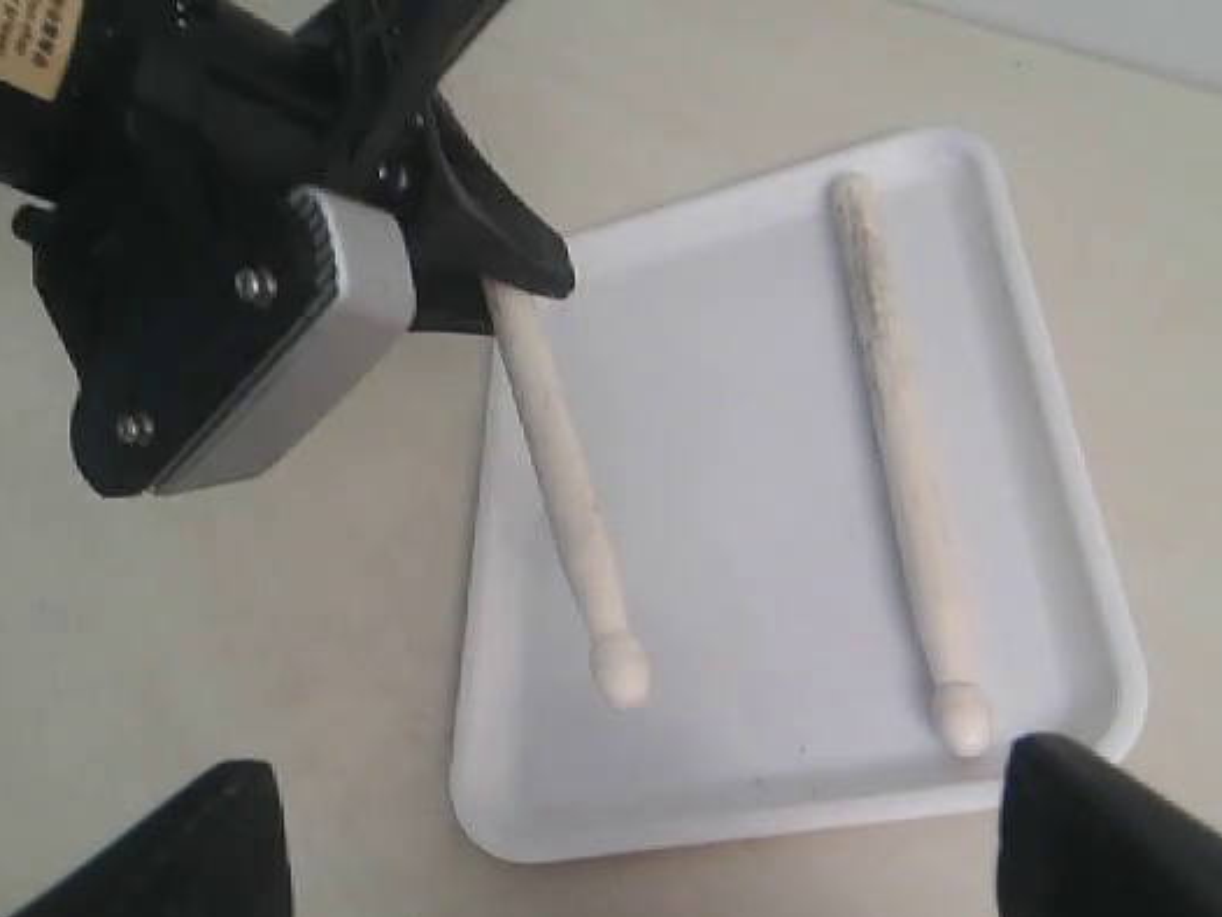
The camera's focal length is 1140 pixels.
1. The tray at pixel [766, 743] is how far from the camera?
33.1 centimeters from the camera.
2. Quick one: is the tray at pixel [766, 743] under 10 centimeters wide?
Nope
